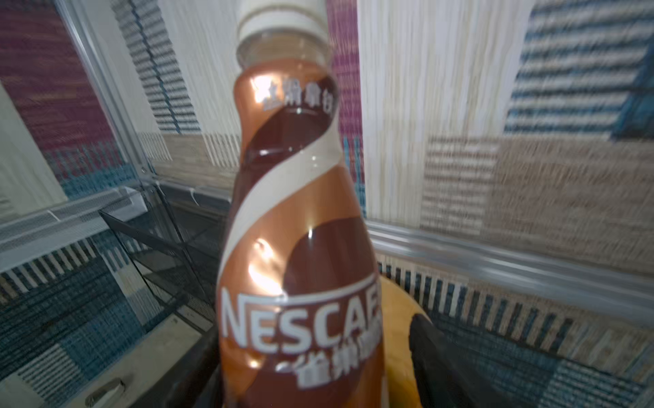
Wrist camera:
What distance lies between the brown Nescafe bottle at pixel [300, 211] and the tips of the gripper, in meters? 0.056
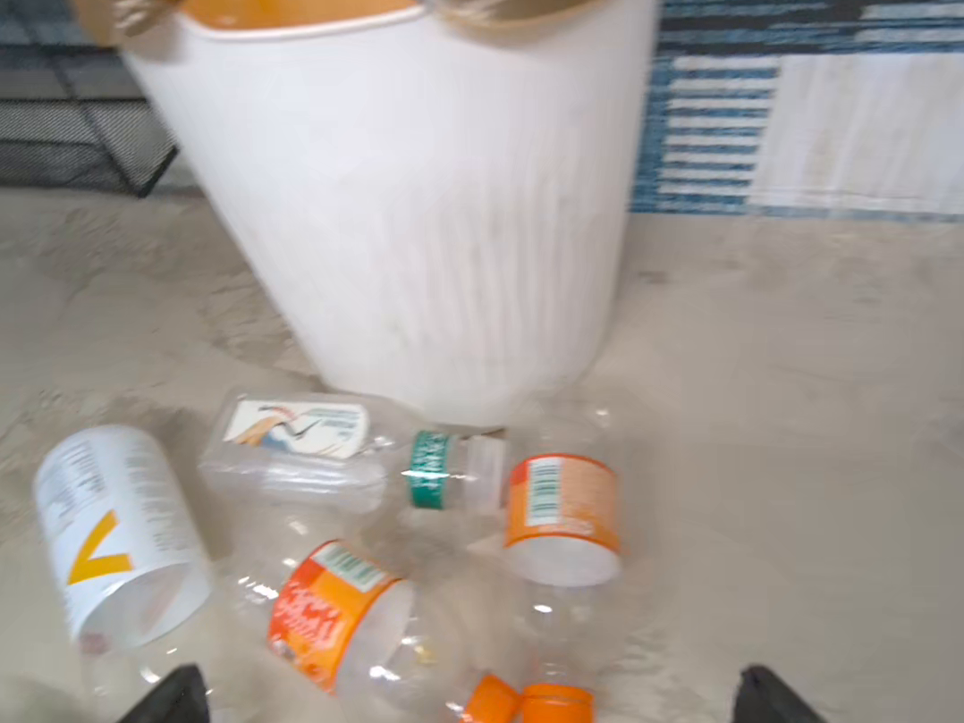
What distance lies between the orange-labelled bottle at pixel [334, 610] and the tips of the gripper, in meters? 0.186
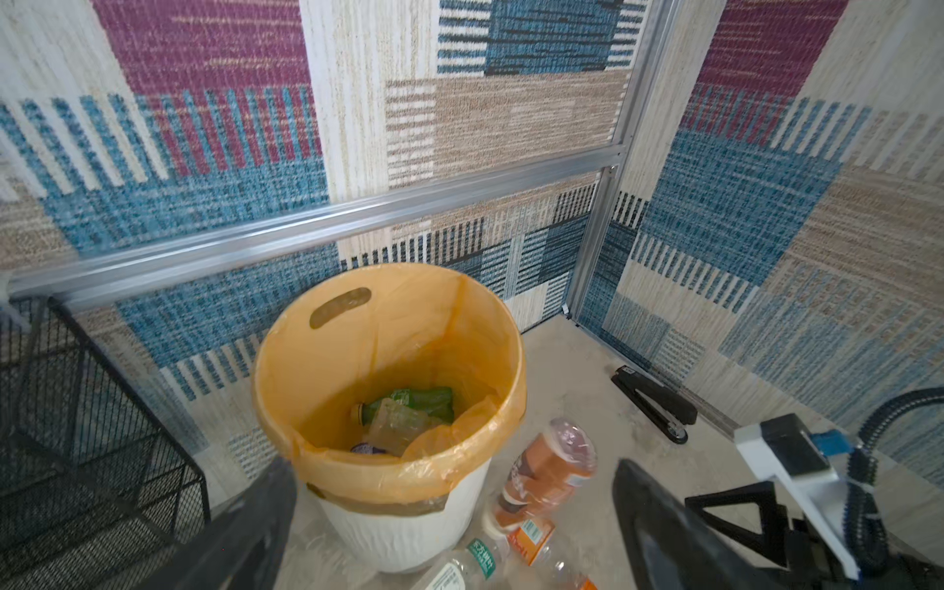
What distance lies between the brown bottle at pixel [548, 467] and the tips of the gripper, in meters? 0.299
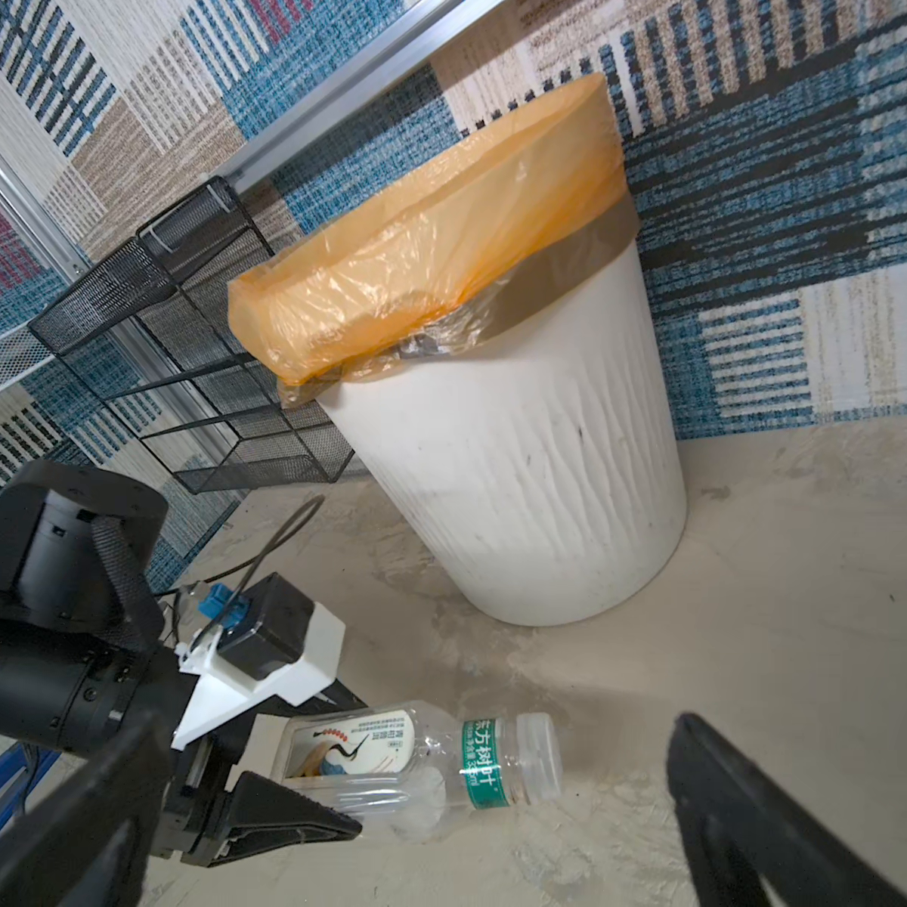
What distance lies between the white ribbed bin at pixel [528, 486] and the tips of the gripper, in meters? 0.222
